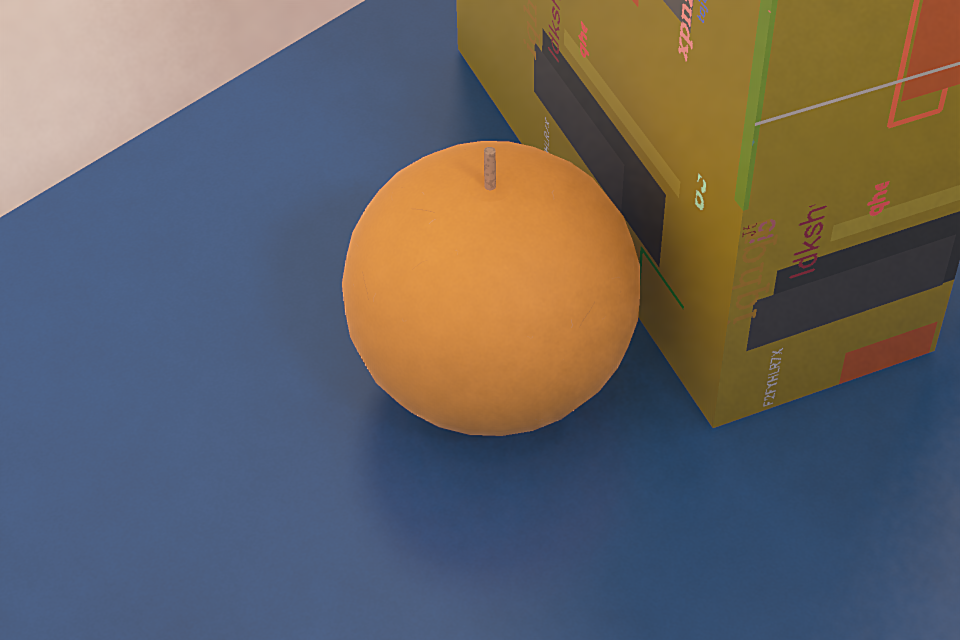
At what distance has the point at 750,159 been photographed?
329 millimetres

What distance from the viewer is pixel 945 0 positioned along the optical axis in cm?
31.9

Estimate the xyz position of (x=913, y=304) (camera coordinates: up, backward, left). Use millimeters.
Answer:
(4, -388, -101)

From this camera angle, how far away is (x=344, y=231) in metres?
0.44

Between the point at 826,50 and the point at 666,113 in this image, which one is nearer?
the point at 826,50

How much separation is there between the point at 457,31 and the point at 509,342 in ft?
0.54

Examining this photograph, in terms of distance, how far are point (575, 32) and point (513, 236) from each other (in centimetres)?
7.2

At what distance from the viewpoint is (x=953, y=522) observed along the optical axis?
0.37m

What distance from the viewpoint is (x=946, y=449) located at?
386mm

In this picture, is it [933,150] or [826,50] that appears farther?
[933,150]

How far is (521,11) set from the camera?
42.8cm

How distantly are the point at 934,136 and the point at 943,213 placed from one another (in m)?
0.03

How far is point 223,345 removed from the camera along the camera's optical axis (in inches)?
16.20

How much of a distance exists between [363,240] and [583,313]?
0.05 metres

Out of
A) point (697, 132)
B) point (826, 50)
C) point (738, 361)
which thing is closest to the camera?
point (826, 50)

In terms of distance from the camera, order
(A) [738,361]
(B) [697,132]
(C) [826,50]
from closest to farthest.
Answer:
1. (C) [826,50]
2. (B) [697,132]
3. (A) [738,361]

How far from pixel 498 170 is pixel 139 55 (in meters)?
0.30

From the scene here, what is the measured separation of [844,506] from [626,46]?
11.5cm

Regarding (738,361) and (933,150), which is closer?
(933,150)

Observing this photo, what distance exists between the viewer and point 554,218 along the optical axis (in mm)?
354

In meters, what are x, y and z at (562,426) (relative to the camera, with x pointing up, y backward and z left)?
(-0.025, -0.392, -0.020)

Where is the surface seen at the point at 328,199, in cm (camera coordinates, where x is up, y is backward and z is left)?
(3.3, -44.7, 4.1)

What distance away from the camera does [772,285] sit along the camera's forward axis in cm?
36.0
